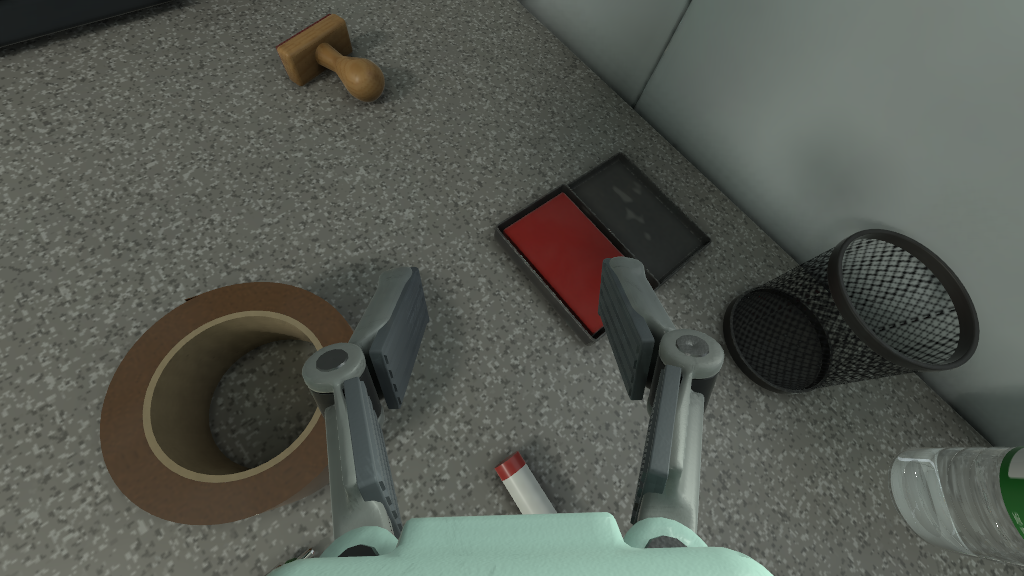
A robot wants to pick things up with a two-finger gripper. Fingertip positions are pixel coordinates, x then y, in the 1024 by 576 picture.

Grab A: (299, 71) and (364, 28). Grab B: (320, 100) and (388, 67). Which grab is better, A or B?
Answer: B

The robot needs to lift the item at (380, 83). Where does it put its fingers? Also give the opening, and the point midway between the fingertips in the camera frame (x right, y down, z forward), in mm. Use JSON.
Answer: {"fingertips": [[293, 86], [353, 40]], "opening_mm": 73, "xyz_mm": [-160, -192, 330]}

